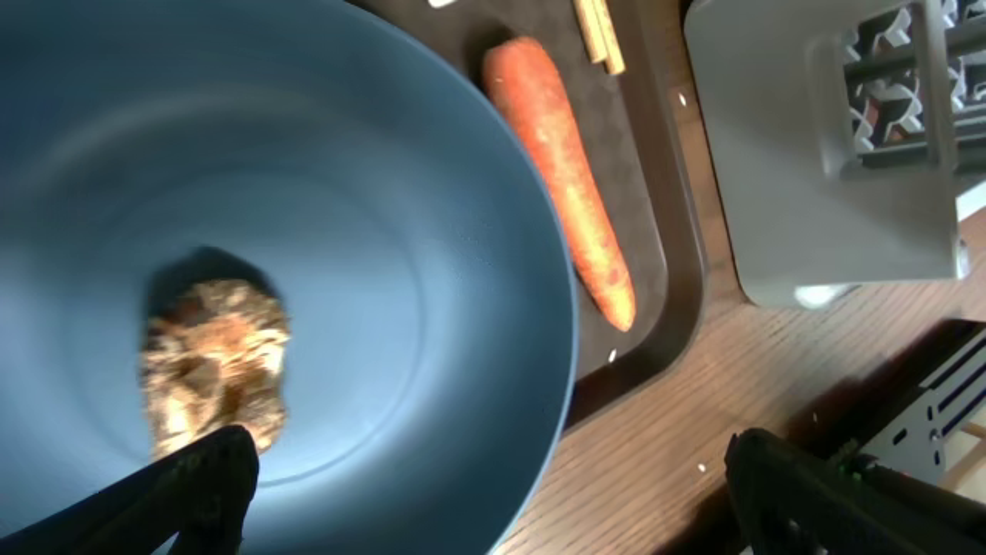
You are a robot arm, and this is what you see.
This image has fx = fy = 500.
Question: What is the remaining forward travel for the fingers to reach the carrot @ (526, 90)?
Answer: Around 128 millimetres.

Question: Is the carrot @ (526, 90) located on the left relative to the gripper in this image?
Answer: No.

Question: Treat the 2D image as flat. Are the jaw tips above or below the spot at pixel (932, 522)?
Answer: Above.

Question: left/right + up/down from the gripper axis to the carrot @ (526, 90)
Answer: Right: 11 millimetres and up: 53 millimetres.

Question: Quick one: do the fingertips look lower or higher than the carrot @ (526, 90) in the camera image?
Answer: Lower.

